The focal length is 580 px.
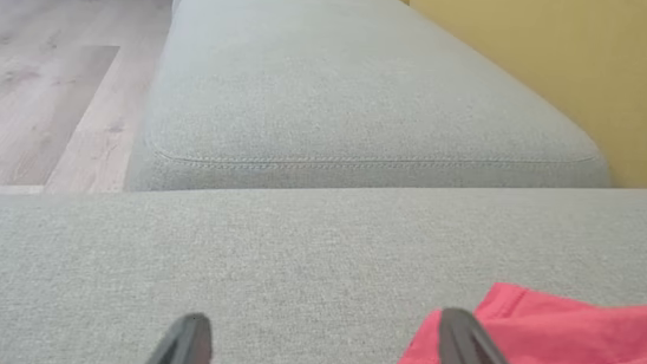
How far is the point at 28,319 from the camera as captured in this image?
0.287 meters

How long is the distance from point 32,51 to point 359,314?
2284 millimetres

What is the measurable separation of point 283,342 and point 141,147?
1.439ft

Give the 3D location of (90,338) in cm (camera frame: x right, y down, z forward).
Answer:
(-11.5, 7.7, 27.5)

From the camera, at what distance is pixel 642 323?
26.4 cm

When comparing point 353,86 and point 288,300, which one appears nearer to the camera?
point 288,300

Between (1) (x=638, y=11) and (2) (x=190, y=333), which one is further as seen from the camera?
(1) (x=638, y=11)

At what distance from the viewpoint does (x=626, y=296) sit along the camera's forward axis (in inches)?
12.87

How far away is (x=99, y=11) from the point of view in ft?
9.653

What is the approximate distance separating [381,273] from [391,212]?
92 millimetres

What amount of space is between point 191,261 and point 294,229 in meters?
0.076

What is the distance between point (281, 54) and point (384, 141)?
0.258 m

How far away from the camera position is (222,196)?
17.58 inches

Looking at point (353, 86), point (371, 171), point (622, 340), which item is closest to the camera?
point (622, 340)

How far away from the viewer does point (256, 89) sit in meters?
0.718

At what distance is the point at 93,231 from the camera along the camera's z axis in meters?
0.379

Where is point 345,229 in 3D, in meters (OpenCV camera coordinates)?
(0.015, 0.033, 0.391)

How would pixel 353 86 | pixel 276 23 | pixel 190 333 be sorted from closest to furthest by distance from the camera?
pixel 190 333
pixel 353 86
pixel 276 23

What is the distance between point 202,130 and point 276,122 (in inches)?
3.18

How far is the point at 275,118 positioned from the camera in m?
0.656

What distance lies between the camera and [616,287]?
1.096ft

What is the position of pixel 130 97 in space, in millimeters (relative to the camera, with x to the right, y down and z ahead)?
(-588, -252, 1819)

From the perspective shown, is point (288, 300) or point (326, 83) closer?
point (288, 300)
